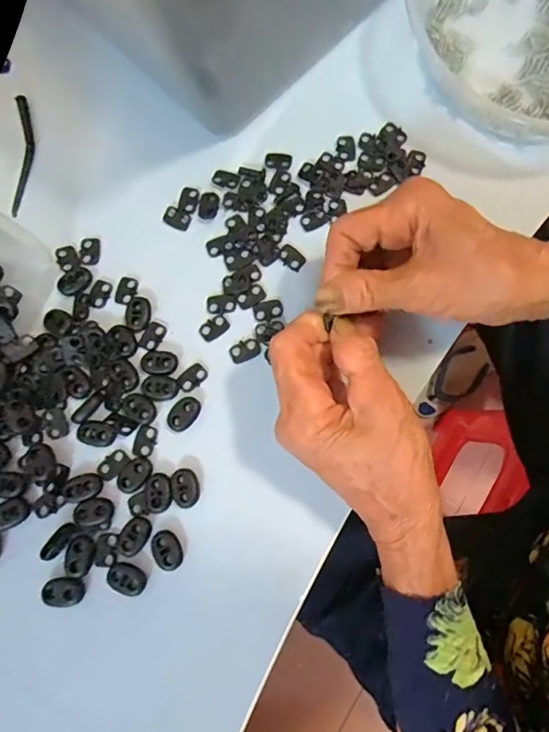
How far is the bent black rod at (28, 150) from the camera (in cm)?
32.5
